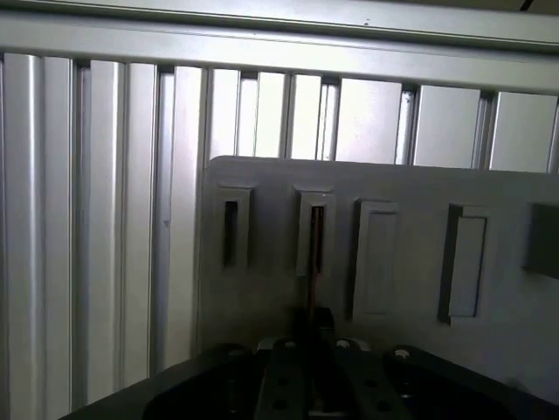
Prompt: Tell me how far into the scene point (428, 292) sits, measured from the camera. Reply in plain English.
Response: It's about 0.169 m away.

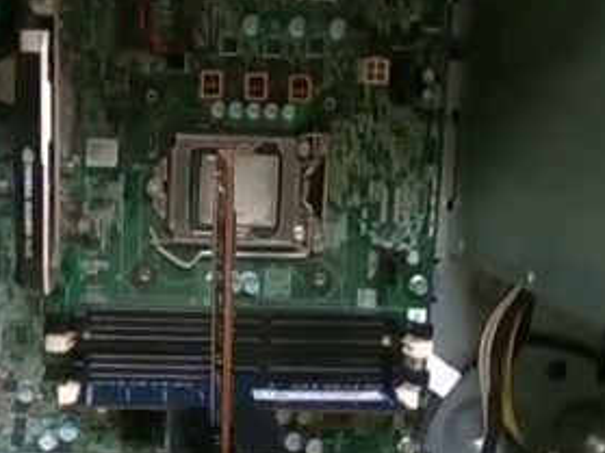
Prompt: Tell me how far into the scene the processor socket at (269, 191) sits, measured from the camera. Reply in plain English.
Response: It's about 0.362 m away.

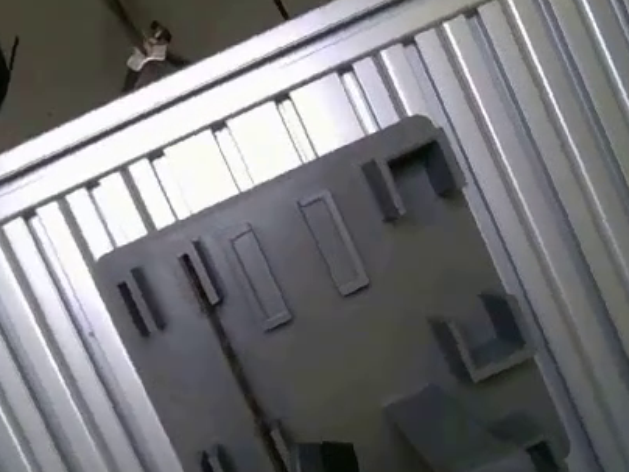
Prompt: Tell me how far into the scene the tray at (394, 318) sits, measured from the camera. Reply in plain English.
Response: It's about 0.348 m away.

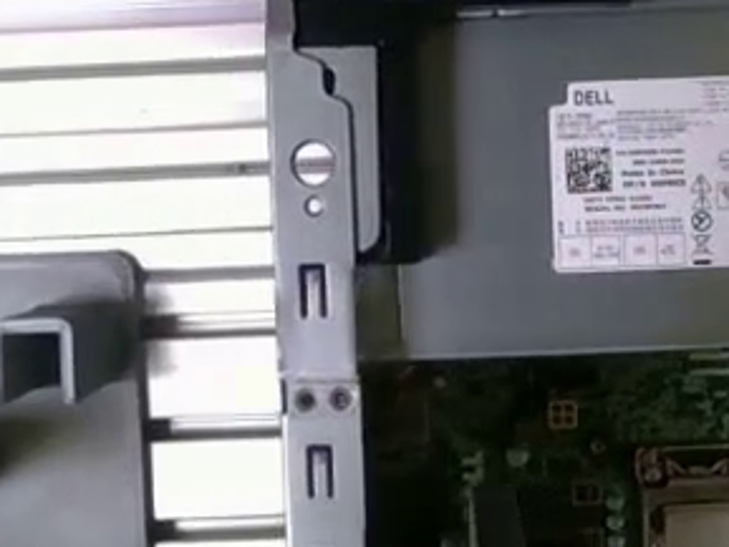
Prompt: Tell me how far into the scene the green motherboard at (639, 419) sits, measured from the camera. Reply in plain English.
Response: It's about 0.366 m away.

